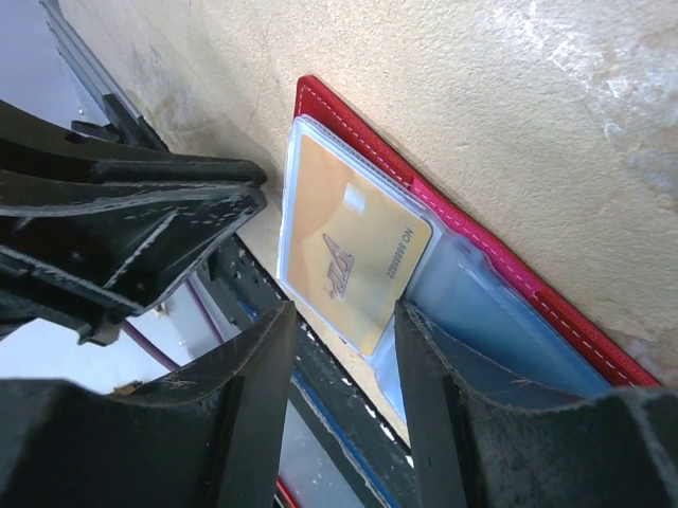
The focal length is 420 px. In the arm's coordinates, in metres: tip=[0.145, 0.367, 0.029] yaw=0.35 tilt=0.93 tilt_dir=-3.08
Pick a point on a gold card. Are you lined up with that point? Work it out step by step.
Gold card: at (356, 243)
Going straight down, the gripper lands at: (368, 297)
Gap right in the image ≈ -0.005 m
Gap up in the image ≈ 0.022 m
Image right, in the arm's axes = (cos(yaw), sin(yaw)) = (cos(0.35), sin(0.35)) = (0.939, 0.343)
Image up, in the arm's axes = (-sin(yaw), cos(yaw)) = (-0.343, 0.939)
Move = gap right · image right + gap up · image up = -0.005 · (0.939, 0.343) + 0.022 · (-0.343, 0.939) = (-0.012, 0.019) m
Target = tip + move = (0.145, 0.367) + (-0.012, 0.019) = (0.133, 0.386) m
Length of the move = √((-0.012)² + 0.019²) = 0.022 m
Lined up (within 0.02 m)? 0.022 ≥ 0.02, so no
